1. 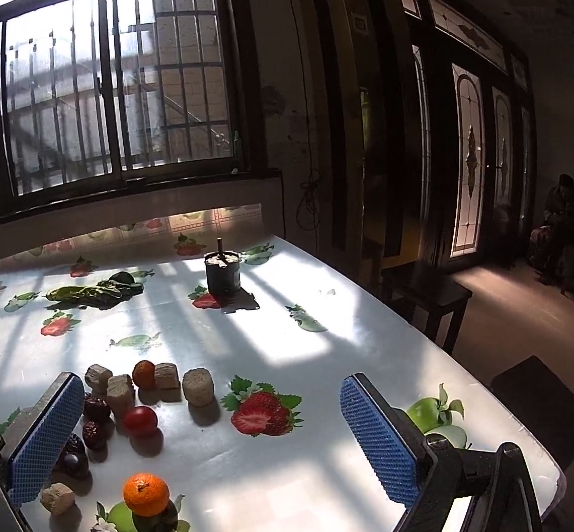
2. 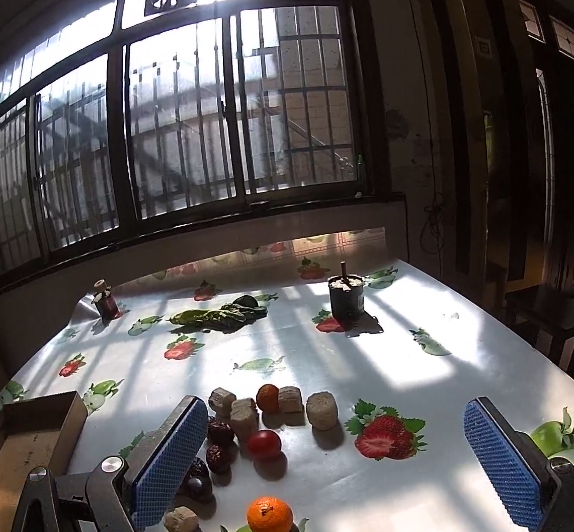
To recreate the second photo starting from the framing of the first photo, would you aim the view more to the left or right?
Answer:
left
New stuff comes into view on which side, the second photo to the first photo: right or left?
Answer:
right
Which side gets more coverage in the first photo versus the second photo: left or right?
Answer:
right
